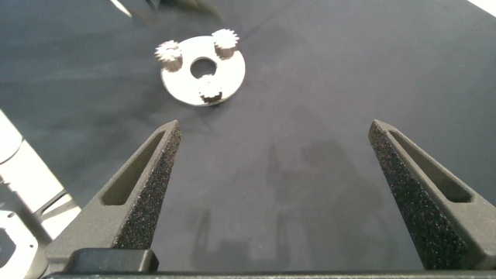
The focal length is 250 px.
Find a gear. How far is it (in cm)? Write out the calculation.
Pixel: (226, 38)
Endpoints: (223, 29), (229, 57)
Span in the image = √((229 - 223)² + (57 - 29)²) = 29 px
Real span ≈ 5.1 cm
Depth = focal length × real span / span in the image = 250 × 5.1 / 29 = 44.0 cm
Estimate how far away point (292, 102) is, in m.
0.424
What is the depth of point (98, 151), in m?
0.384
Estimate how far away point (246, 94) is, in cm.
42.6
